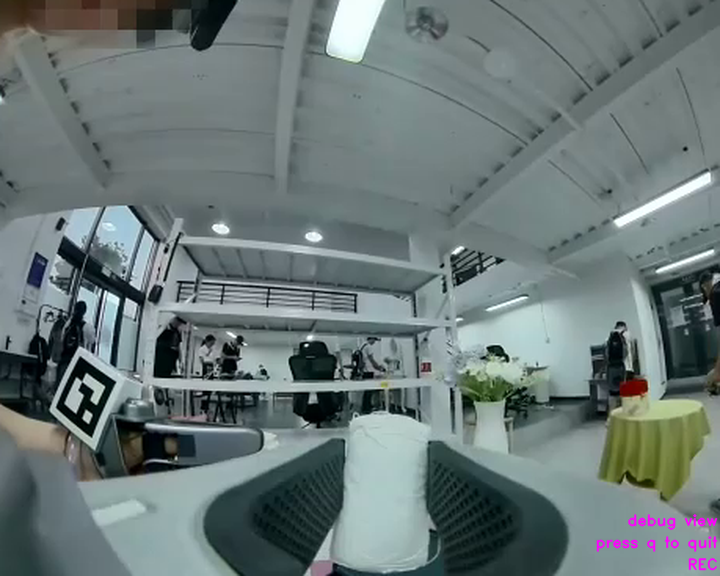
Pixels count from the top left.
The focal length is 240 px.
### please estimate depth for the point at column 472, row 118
about 1.6 m

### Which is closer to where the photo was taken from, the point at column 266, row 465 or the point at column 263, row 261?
the point at column 266, row 465

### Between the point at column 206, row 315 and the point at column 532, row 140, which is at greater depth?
the point at column 532, row 140

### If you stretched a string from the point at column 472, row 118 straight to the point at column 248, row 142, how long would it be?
about 1.8 m

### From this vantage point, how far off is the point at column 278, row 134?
about 1.6 m

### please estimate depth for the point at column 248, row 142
about 1.9 m

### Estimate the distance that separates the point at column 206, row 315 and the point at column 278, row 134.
about 1.4 m

